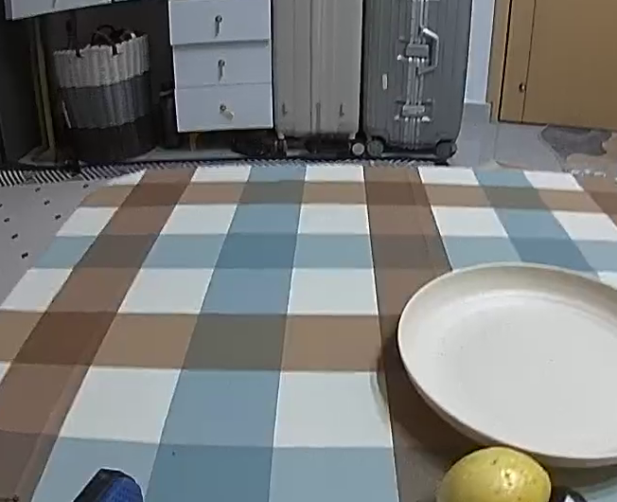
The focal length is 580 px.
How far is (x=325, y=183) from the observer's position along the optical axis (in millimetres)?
681

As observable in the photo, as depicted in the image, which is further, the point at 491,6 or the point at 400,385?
the point at 491,6

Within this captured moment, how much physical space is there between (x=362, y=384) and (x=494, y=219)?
29.7 centimetres

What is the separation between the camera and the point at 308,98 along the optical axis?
2042mm

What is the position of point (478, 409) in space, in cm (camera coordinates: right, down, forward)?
(10.4, 9.7, 34.0)

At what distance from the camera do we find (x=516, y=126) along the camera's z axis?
102.07 inches

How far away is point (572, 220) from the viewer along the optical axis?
1.973 feet

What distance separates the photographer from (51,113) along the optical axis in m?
2.202

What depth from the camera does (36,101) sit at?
2223mm

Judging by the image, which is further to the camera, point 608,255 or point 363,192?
point 363,192

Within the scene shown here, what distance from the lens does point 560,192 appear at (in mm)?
666

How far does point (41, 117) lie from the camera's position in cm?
223.6

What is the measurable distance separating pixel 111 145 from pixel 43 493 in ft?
6.513

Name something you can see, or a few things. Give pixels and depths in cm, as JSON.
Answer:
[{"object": "big cream plate", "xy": [548, 361], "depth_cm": 37.7}]

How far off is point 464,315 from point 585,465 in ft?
0.558

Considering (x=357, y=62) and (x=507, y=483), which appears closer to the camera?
(x=507, y=483)

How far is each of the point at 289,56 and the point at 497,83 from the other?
3.733 ft

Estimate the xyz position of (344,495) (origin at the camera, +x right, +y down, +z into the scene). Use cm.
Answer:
(1.7, 13.1, 29.3)
